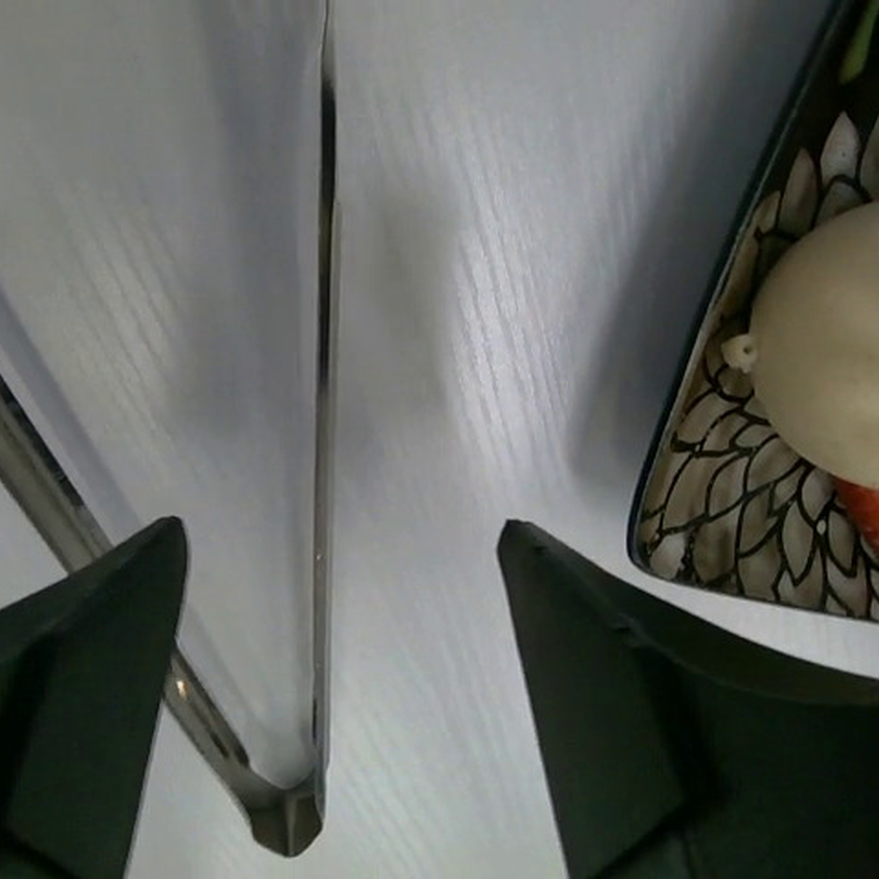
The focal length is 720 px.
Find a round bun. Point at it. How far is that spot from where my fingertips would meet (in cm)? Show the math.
Where the fingertips would meet: pixel (348, 539), depth ≈ 14.9 cm
Round bun: pixel (841, 348), depth ≈ 13.0 cm
Ahead = object depth - fingertip depth = 13.0 - 14.9 = -1.9 cm
Right of the fingertips ≈ 9.1 cm
Down from the fingertips ≈ -3.7 cm
Distance = √(ahead² + right² + down²) = √((-1.9)² + 9.1² + (-3.7)²) = 10.0 cm
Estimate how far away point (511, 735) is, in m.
0.229
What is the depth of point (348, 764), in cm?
23.1
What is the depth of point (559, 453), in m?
0.187
